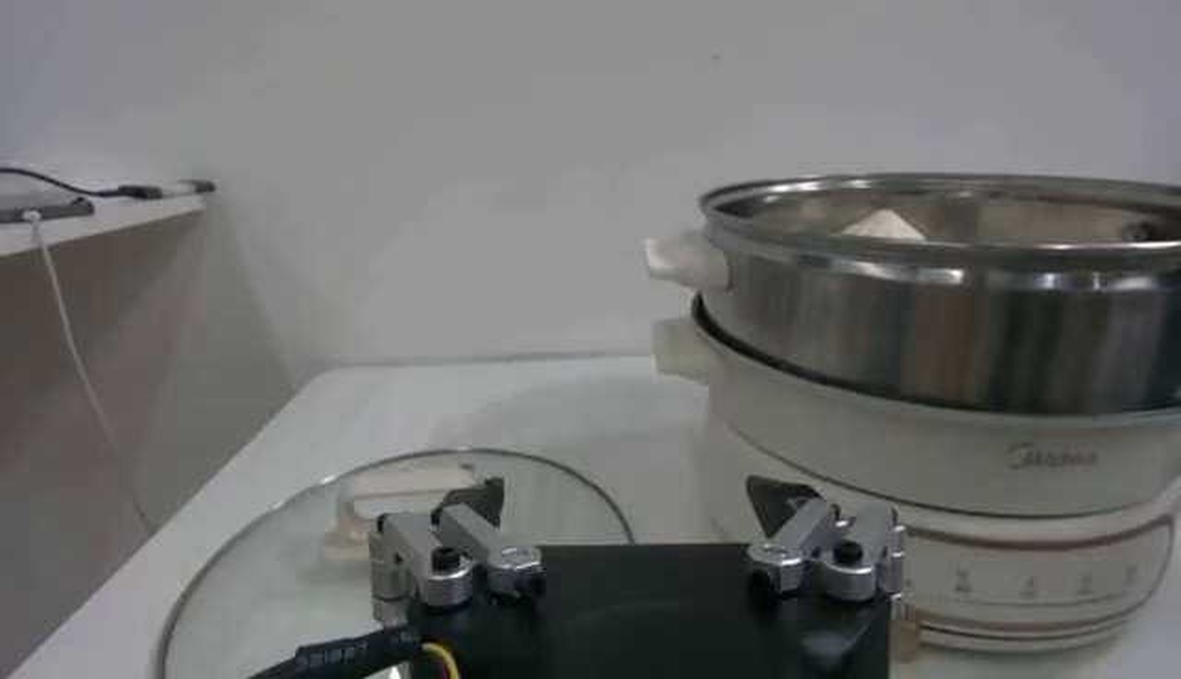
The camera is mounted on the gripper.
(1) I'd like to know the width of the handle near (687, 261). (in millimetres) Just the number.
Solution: 46
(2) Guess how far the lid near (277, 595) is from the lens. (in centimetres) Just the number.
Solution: 37.5
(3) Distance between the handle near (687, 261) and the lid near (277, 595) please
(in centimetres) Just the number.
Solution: 32.5
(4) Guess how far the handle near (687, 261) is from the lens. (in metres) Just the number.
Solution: 0.346
